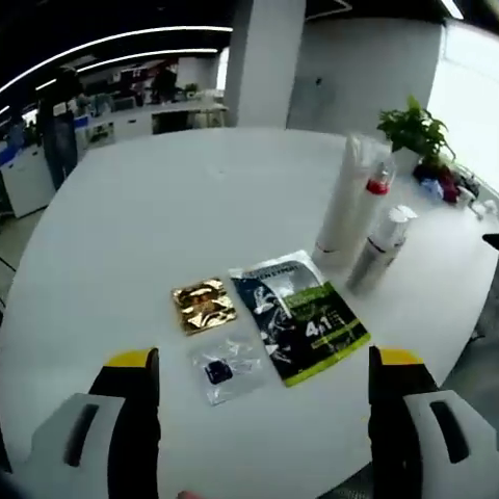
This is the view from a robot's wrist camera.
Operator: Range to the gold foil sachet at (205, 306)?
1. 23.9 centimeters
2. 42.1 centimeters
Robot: 1
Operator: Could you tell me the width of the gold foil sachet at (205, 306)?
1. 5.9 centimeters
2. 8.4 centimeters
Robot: 1
